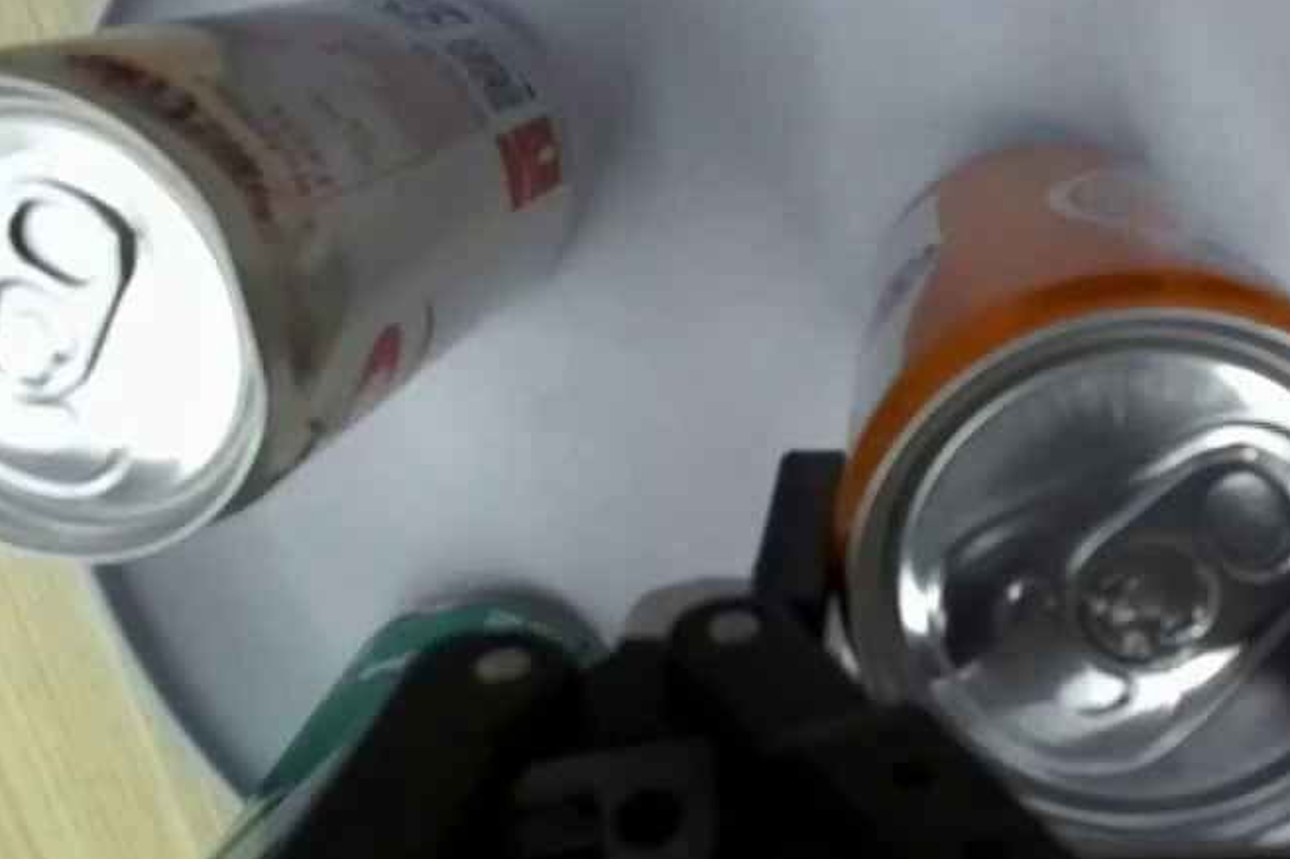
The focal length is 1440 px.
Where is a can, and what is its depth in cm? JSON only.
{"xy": [172, 225], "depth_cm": 14.6}
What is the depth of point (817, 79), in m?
0.237
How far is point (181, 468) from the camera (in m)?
0.155
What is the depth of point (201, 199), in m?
0.144
